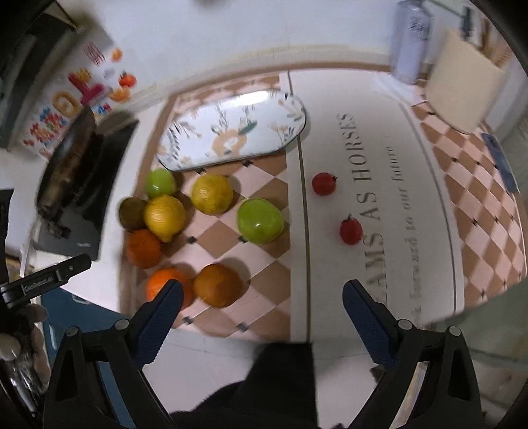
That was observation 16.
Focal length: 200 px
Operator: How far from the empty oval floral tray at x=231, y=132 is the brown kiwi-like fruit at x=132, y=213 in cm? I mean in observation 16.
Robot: ~21.5cm
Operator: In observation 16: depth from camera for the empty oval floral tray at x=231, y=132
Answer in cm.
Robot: ~33.2cm
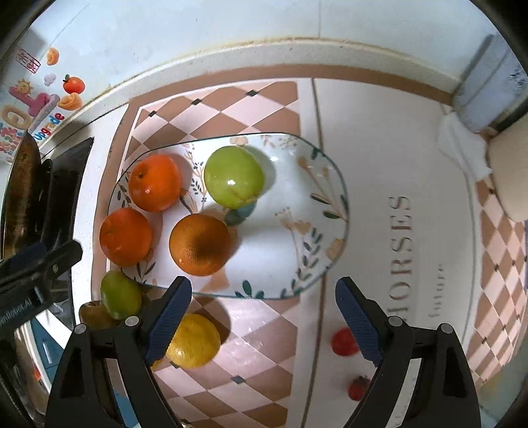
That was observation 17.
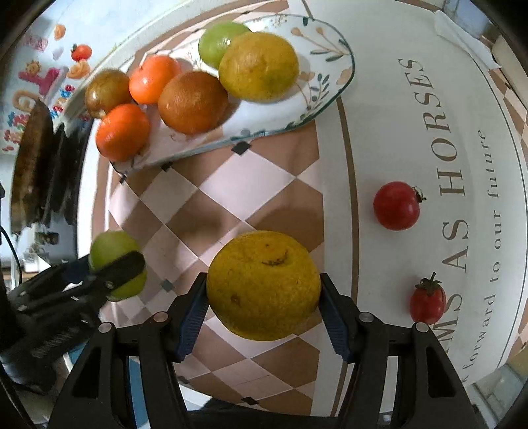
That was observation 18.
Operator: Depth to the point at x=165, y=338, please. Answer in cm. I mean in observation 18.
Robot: ~6.1cm
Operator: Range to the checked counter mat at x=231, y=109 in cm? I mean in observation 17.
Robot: ~23.4cm
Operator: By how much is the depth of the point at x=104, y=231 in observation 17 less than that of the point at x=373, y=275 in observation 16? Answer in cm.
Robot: 5.3cm
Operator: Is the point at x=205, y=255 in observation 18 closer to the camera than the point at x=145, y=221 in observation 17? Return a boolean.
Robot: true
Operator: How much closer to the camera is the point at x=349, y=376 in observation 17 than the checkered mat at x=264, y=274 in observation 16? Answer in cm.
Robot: 8.8cm
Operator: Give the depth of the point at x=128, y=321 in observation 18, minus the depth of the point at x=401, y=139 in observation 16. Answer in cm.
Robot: -6.7cm
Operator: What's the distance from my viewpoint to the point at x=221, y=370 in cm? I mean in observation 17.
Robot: ~18.6cm
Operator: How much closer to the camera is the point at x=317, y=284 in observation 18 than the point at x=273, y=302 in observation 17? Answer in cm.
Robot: 9.8cm
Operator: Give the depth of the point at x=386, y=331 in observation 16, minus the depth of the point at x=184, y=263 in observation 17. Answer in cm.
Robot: -8.9cm
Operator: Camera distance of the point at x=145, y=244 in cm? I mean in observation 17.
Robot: ~18.6cm
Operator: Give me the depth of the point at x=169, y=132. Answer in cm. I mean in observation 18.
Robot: ~17.4cm
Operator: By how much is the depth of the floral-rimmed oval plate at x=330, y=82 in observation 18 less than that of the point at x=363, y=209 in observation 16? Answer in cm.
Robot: 13.0cm
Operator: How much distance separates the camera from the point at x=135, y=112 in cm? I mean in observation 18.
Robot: ~15.0cm
